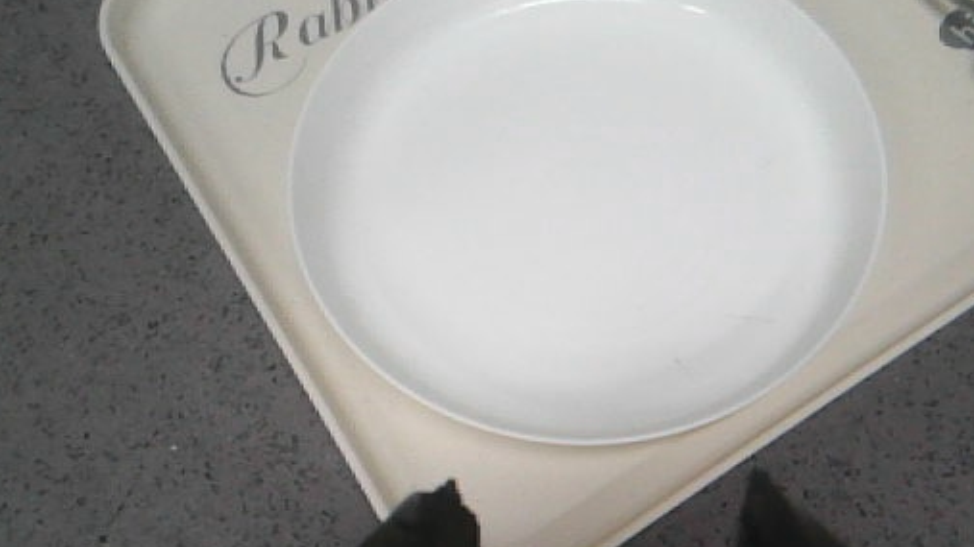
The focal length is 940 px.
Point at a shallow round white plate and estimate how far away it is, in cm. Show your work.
Position in the image: (586, 181)
Edge pixels: (291, 189), (884, 189)
Size in the image = 884 - 291 = 593 px
True size ≈ 18.5 cm
Distance = focal length * true size / size in the image = 940 * 18.5 / 593 = 29.3 cm
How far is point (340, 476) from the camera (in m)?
0.274
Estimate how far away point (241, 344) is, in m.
0.291
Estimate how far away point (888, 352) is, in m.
0.288
